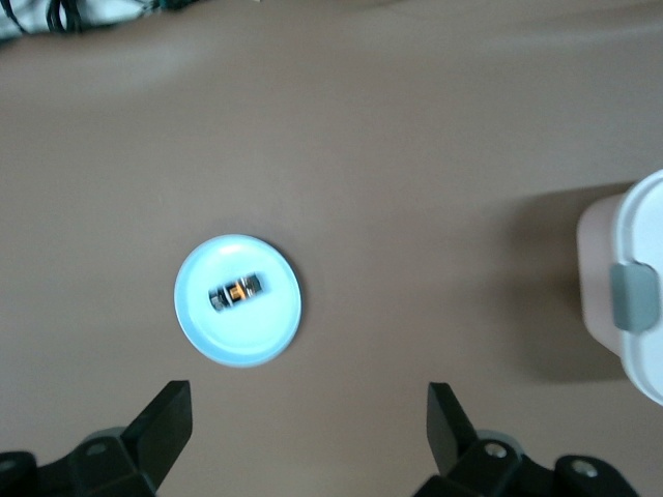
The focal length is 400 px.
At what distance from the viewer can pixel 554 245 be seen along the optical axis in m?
0.523

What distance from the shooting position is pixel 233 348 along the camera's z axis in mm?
585

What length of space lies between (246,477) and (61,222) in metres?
0.480

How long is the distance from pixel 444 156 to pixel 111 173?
1.576 feet

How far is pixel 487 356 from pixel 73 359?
62.5cm

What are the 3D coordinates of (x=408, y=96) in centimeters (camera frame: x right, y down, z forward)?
(9.8, -20.7, 53.0)

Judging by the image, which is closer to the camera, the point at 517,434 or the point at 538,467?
the point at 538,467

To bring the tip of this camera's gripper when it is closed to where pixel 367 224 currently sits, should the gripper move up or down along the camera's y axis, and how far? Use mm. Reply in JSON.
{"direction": "up", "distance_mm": 102}

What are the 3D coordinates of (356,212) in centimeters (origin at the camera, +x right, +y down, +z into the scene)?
(3.0, -5.5, 55.1)

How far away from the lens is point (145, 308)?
60.2 centimetres

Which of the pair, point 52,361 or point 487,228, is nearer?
point 487,228

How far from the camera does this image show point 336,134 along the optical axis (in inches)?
21.47

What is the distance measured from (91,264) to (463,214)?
551mm

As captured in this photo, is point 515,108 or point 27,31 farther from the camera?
point 27,31

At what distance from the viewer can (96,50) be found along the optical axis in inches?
22.71

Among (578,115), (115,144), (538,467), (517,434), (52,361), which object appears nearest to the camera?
(538,467)

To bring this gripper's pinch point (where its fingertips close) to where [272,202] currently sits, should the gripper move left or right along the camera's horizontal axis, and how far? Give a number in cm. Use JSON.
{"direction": "left", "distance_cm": 7.6}

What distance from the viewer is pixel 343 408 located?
57.7cm

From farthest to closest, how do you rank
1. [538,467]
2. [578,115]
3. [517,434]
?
[517,434] > [578,115] > [538,467]

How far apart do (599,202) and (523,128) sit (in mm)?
129

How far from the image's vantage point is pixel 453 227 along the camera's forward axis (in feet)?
1.761

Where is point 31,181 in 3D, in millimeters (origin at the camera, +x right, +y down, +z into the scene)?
(-463, -109, 607)

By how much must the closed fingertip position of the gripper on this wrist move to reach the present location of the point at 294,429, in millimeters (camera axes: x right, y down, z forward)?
(-49, 197, 425)

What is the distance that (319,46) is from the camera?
1.766 ft

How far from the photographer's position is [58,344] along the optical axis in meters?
0.625

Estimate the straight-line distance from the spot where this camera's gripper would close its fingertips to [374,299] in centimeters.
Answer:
40.0

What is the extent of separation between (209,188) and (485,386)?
0.475 meters
